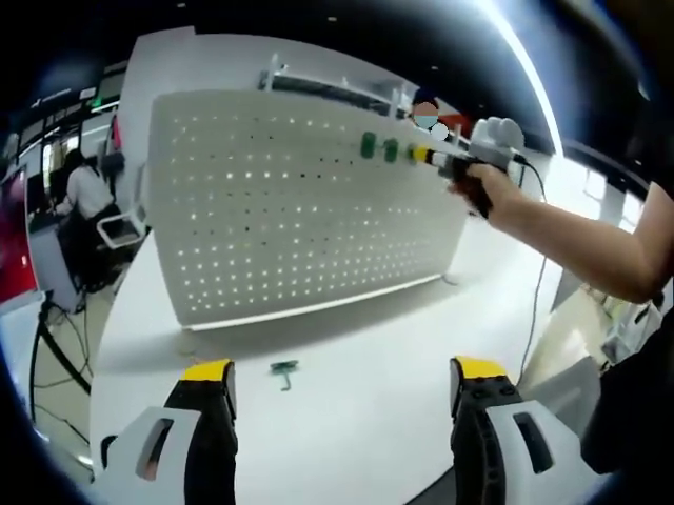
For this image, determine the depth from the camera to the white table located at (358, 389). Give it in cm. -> Roughly 28.9 centimeters from the viewpoint.
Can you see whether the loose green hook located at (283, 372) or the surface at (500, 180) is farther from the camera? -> The loose green hook located at (283, 372), by depth.
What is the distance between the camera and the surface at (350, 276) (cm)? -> The camera is 44.3 centimeters from the surface at (350, 276).
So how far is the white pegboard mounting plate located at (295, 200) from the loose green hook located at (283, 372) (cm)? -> I'd say 25.7 centimeters.
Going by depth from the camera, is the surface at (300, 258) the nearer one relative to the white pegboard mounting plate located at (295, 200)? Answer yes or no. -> no
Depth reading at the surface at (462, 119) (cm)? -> The camera is 348.6 centimeters from the surface at (462, 119).
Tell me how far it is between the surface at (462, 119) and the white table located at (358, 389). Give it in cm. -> ~508.2 centimeters
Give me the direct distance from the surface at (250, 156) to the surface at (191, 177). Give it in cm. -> They're about 8.2 centimeters apart.
